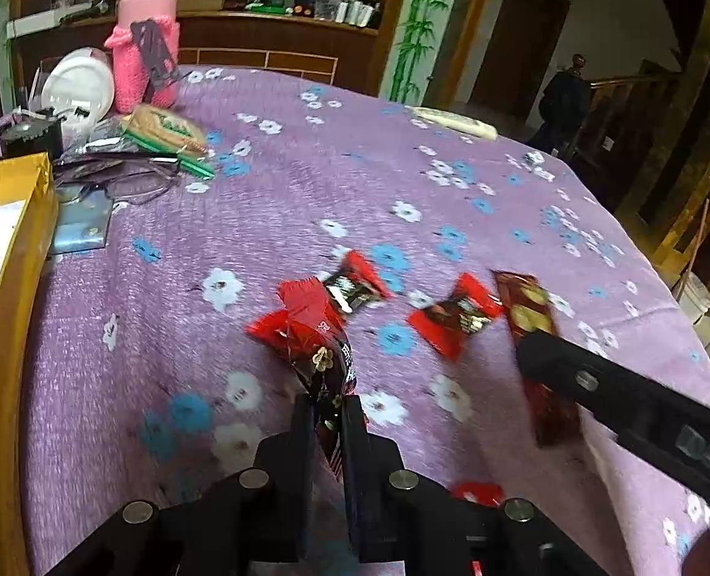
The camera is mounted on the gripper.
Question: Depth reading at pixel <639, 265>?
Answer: 39.0 cm.

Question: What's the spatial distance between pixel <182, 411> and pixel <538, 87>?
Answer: 528.3 cm.

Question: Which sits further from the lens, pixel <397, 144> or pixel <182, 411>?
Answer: Pixel <397, 144>.

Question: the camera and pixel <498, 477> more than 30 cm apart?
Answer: No.

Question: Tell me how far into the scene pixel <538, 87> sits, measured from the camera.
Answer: 396.7 cm.

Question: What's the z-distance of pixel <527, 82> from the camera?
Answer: 393.4 cm.

